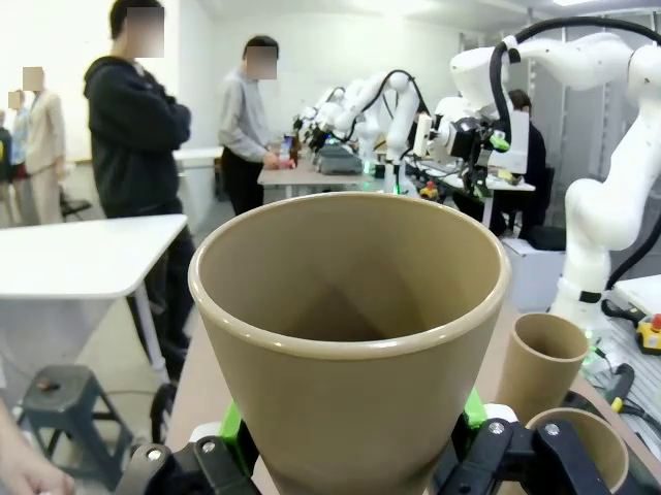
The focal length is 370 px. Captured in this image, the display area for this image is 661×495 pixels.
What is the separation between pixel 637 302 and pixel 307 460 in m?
1.162

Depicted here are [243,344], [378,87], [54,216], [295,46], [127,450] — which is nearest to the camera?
[243,344]

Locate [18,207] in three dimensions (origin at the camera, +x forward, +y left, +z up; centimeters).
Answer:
(330.8, 364.4, 54.0)

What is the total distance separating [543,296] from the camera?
209.5 cm

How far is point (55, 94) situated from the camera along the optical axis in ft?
7.058

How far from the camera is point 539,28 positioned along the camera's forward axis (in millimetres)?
582

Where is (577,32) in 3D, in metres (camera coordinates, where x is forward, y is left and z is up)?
(2.555, -2.354, 2.101)

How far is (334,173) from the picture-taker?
2.035 m

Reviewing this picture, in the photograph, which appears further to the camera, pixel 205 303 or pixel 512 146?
pixel 512 146

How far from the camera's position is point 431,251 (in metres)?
0.117

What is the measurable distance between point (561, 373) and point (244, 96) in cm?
221.7

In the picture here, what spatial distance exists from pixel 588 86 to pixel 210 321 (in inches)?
33.71

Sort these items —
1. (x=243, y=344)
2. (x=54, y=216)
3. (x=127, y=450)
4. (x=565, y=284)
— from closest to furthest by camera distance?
(x=243, y=344) → (x=565, y=284) → (x=127, y=450) → (x=54, y=216)

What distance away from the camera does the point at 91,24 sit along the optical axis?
3242mm

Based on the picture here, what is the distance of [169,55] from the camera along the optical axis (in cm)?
285.3

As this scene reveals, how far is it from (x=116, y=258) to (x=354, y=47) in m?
4.634

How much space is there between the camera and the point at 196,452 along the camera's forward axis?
8.9 centimetres

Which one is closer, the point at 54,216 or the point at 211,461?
the point at 211,461

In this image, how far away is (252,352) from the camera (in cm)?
6.5

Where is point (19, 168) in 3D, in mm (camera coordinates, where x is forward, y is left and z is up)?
(3119, 3484, 959)

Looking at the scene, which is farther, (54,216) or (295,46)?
(295,46)

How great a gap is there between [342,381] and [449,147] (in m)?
0.672

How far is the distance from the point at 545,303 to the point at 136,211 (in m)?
2.298
